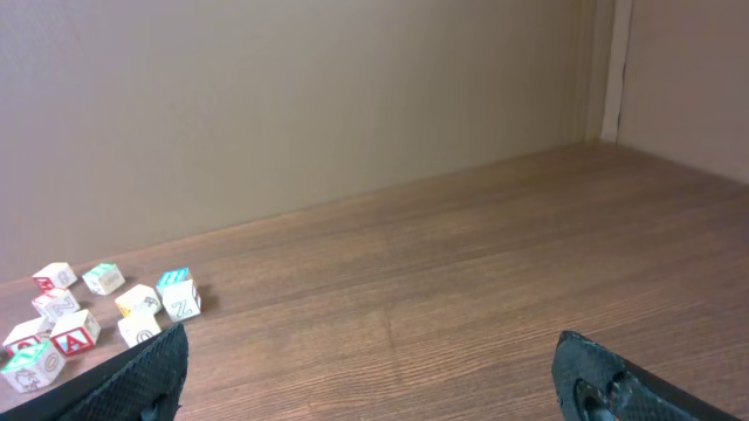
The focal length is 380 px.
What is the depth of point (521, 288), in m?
0.374
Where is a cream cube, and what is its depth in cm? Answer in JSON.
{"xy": [55, 303], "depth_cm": 45.1}
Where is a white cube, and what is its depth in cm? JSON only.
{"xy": [102, 278], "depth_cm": 48.9}
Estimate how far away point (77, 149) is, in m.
0.531
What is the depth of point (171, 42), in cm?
50.5
